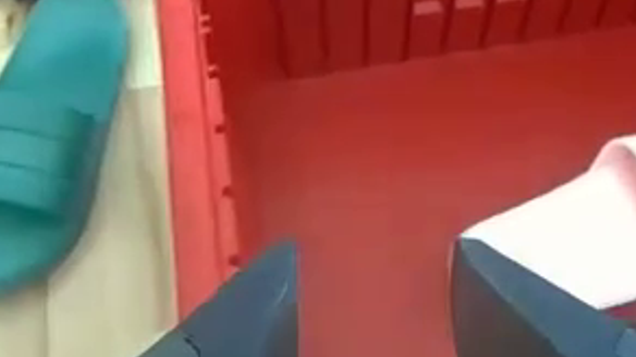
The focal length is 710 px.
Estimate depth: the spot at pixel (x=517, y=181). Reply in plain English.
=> The estimated depth of the spot at pixel (x=517, y=181) from the camera is 51.7 cm.
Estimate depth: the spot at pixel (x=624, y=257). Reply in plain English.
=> The estimated depth of the spot at pixel (x=624, y=257) from the camera is 45.3 cm.
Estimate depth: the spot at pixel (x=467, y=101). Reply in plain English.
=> The estimated depth of the spot at pixel (x=467, y=101) from the camera is 55.1 cm.
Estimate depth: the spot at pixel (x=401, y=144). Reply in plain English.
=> The estimated depth of the spot at pixel (x=401, y=144) from the camera is 53.4 cm.
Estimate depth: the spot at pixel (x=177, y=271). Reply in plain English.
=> The estimated depth of the spot at pixel (x=177, y=271) from the camera is 28.4 cm.
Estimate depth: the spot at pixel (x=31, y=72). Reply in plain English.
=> The estimated depth of the spot at pixel (x=31, y=72) from the camera is 52.4 cm.
